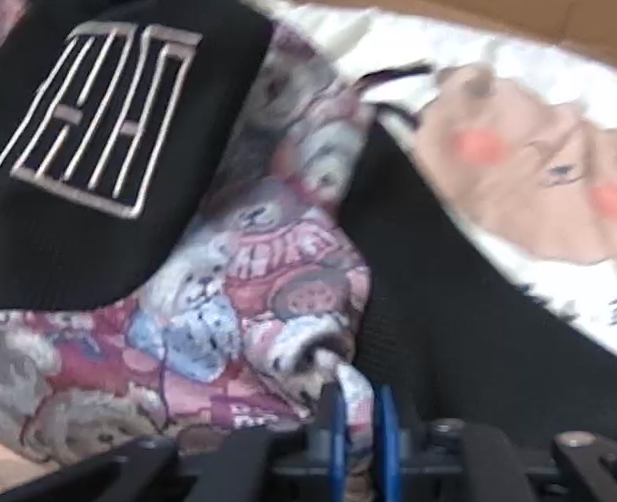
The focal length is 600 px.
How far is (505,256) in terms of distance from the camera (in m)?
0.298

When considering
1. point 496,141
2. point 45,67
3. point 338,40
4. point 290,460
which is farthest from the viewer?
point 338,40

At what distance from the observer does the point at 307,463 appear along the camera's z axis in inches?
3.81

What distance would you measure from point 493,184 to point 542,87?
0.152 meters

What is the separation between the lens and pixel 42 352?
168 mm

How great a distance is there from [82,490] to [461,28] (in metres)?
0.516

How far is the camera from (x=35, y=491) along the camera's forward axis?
0.076 m

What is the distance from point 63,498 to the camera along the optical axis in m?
0.077

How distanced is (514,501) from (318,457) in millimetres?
38

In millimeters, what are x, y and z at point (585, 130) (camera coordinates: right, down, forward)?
(203, -90, 393)

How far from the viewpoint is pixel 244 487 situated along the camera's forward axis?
79 millimetres

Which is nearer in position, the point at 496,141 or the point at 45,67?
the point at 45,67

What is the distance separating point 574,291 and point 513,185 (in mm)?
89

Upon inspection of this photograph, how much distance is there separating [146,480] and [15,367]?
113 millimetres

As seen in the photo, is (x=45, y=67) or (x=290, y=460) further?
(x=45, y=67)

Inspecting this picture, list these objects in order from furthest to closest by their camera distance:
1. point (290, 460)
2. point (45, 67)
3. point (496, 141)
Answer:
point (496, 141), point (45, 67), point (290, 460)

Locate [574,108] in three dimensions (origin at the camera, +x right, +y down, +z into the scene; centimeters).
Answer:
(20.6, -11.3, 41.7)

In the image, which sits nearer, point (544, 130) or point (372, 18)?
point (544, 130)

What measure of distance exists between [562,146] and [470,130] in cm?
6.7

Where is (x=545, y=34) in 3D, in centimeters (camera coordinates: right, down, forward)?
(26.0, -24.4, 58.6)

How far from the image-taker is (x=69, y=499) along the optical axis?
0.254 feet

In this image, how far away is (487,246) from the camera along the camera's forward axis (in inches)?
11.91

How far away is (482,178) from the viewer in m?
0.346
